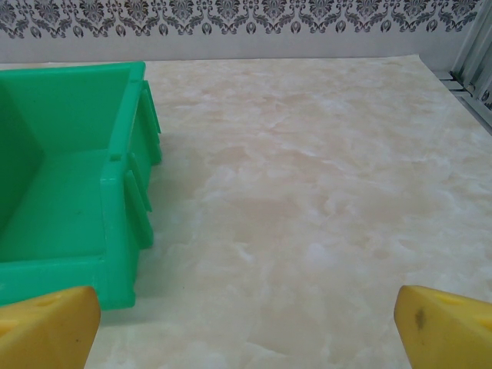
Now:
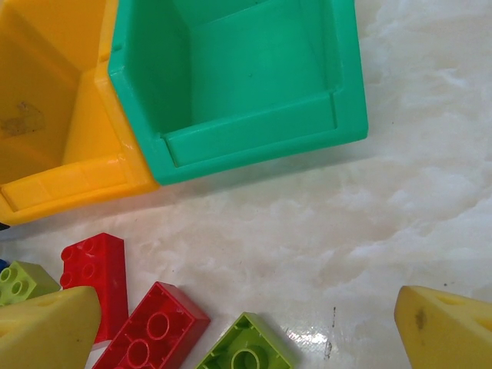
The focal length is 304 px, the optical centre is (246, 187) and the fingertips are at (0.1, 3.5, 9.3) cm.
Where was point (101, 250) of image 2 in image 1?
out of view
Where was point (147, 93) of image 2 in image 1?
out of view
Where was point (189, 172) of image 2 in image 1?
out of view
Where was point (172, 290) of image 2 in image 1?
out of view
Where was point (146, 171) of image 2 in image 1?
out of view
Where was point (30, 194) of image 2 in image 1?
out of view
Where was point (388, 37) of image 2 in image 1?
[208, 203]
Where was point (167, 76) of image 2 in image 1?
out of view
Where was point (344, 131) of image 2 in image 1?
[105, 298]
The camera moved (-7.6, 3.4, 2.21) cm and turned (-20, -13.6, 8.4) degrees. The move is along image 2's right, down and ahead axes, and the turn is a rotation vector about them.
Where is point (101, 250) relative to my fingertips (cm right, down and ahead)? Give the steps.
In image 1: out of view, so can't triangulate
Estimated depth ≈ 18.6 cm
Right of the camera = (x - centre x) · depth / focal length = (101 - 246) · 18.6 / 304 = -8.9 cm
Down from the camera = (y - centre y) · depth / focal length = (250 - 187) · 18.6 / 304 = 3.9 cm
From the fingertips = (right, down, depth) - fingertips = (-8.9, 3.9, 18.6) - (0.1, 3.5, 9.3) = (-9.0, 0.4, 9.3) cm
Between the fingers? no
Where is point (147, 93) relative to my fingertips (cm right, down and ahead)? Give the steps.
In image 1: out of view, so can't triangulate
Estimated depth ≈ 16.7 cm
Right of the camera = (x - centre x) · depth / focal length = (147 - 246) · 16.7 / 304 = -5.4 cm
Down from the camera = (y - centre y) · depth / focal length = (93 - 187) · 16.7 / 304 = -5.2 cm
From the fingertips = (right, down, depth) - fingertips = (-5.4, -5.2, 16.7) - (0.1, 3.5, 9.3) = (-5.5, -8.7, 7.4) cm
Between the fingers? no
